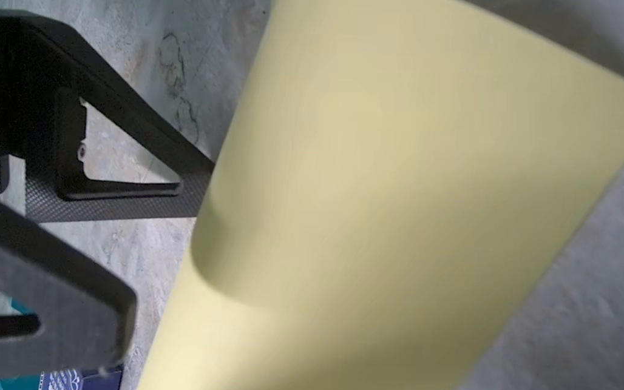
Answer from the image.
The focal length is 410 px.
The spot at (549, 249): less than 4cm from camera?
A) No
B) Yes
A)

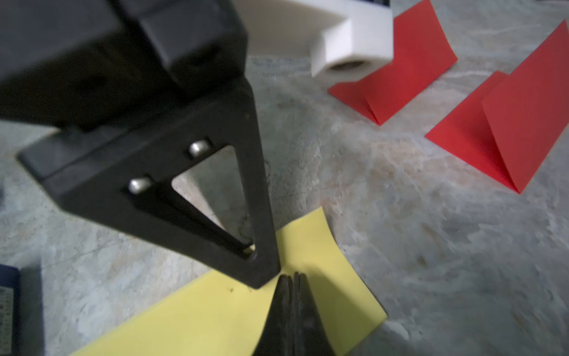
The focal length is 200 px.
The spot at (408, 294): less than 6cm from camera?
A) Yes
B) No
B)

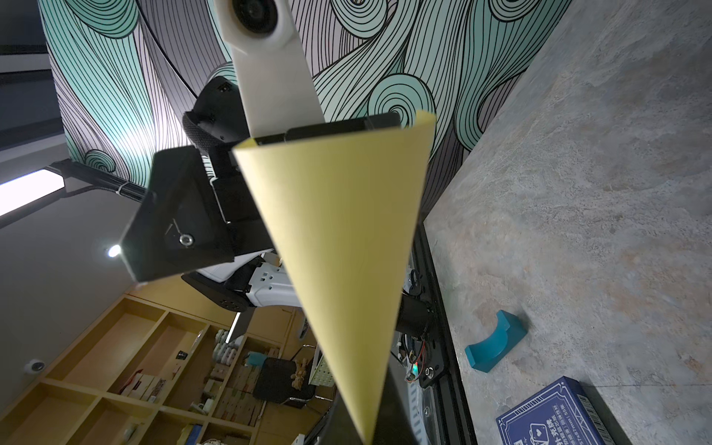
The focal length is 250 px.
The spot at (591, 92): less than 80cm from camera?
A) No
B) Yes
B)

